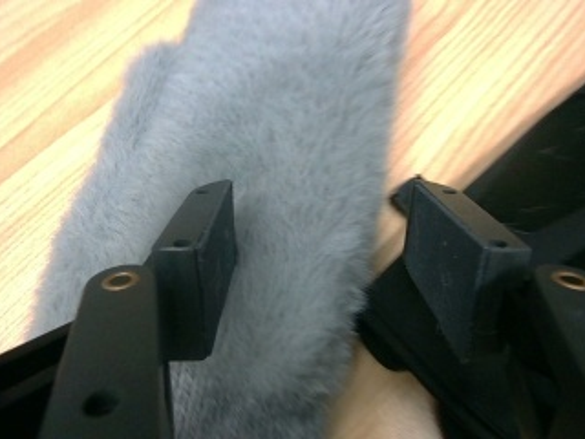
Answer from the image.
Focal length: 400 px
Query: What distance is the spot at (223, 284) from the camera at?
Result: about 0.099 m
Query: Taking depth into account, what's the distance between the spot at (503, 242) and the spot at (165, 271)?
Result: about 0.065 m
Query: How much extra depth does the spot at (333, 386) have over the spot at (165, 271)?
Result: about 0.044 m
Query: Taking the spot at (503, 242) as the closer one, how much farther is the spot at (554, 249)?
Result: about 0.040 m
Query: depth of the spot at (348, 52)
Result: about 0.157 m
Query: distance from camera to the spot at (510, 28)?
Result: about 0.162 m
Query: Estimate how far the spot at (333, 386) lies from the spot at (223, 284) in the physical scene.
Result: about 0.051 m
